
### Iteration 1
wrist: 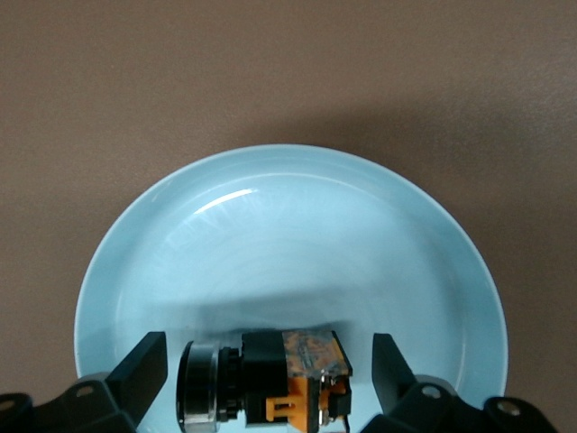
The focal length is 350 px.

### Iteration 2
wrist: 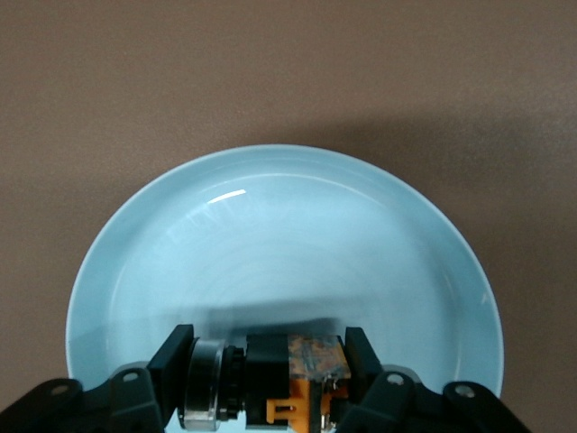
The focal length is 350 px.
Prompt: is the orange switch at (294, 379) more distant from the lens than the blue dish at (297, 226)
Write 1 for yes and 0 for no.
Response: 0


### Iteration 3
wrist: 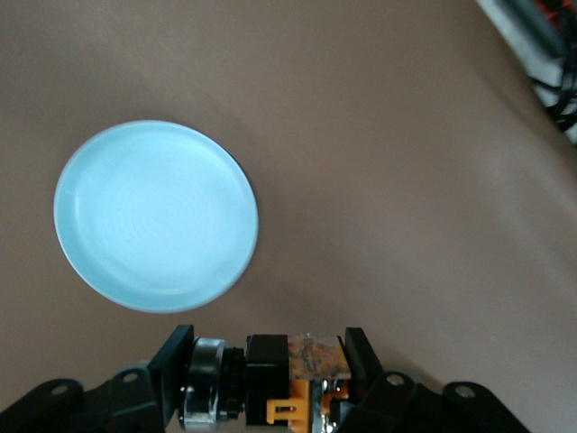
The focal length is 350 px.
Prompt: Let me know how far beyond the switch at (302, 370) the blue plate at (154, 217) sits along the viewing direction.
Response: With the switch at (302, 370) set to zero depth, the blue plate at (154, 217) sits at 20.8 cm.

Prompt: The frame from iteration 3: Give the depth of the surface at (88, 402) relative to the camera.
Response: The distance between the lens and the surface at (88, 402) is 10.5 cm.


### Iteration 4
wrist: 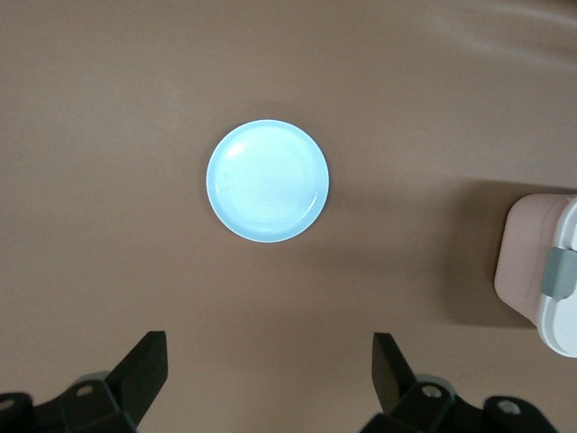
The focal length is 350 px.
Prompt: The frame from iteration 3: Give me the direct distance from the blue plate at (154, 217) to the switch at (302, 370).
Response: The blue plate at (154, 217) and the switch at (302, 370) are 25.7 cm apart.

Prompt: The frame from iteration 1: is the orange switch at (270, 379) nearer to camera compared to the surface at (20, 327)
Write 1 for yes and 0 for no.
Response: 1

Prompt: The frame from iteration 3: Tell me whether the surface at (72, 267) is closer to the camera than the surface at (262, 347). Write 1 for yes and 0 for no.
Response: 0

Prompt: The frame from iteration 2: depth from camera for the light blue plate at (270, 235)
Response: The z-distance from the camera to the light blue plate at (270, 235) is 15.2 cm.

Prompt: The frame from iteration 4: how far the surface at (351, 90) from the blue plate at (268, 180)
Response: Straight-line distance, the surface at (351, 90) to the blue plate at (268, 180): 18.9 cm.

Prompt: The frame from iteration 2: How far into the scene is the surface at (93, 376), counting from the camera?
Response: The distance between the camera and the surface at (93, 376) comes out to 15.7 cm.

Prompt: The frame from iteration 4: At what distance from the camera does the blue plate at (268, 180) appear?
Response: In camera coordinates, the blue plate at (268, 180) has a depth of 54.3 cm.

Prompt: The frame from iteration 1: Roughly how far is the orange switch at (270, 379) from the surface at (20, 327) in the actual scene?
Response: From the orange switch at (270, 379) to the surface at (20, 327) it is 13.6 cm.

